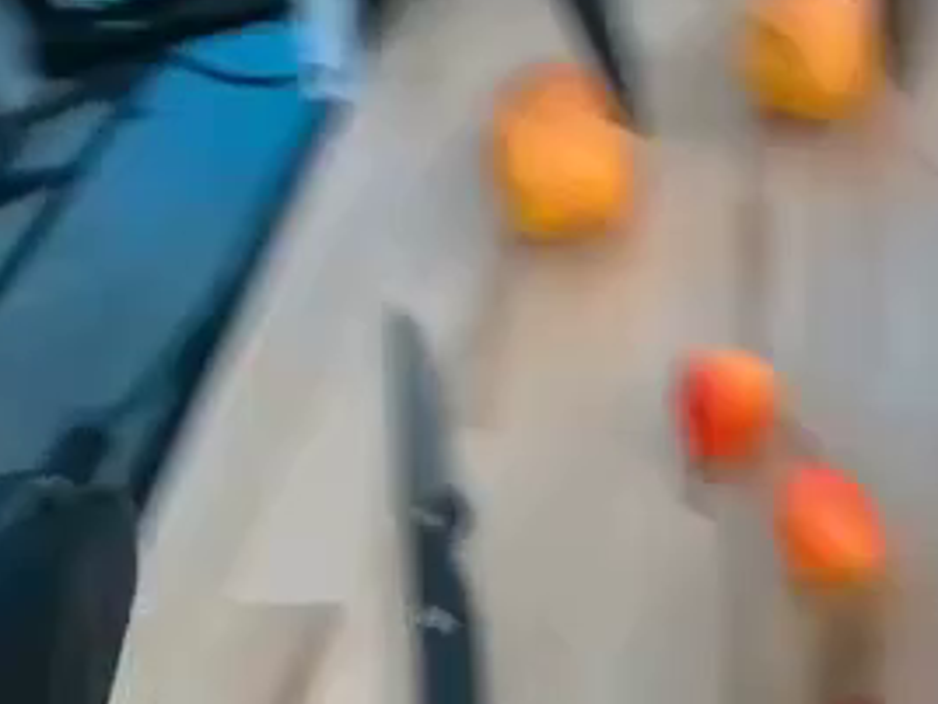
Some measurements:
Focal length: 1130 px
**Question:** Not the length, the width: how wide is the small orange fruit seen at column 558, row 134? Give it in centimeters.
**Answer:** 5.4 cm

